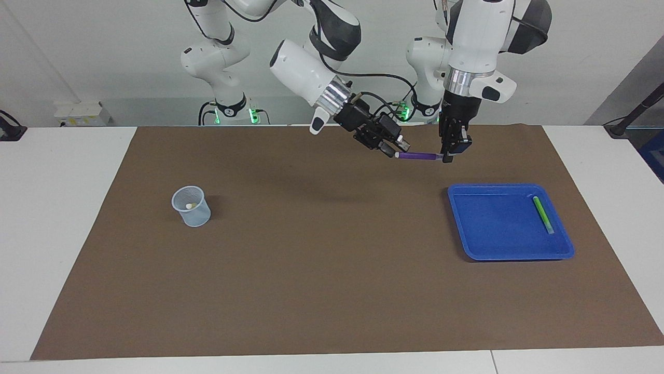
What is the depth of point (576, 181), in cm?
111.3
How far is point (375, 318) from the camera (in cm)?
83.6
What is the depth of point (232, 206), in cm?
102.2
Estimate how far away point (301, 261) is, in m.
0.922
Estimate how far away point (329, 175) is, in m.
1.104
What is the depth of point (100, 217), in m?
0.991
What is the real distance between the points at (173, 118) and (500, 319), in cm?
199.0
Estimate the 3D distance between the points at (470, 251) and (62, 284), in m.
1.140
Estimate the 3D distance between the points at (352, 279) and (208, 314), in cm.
39.3
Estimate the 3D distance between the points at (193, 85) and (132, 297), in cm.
131.5
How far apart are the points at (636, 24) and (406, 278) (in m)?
1.863
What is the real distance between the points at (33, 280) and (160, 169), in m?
0.451
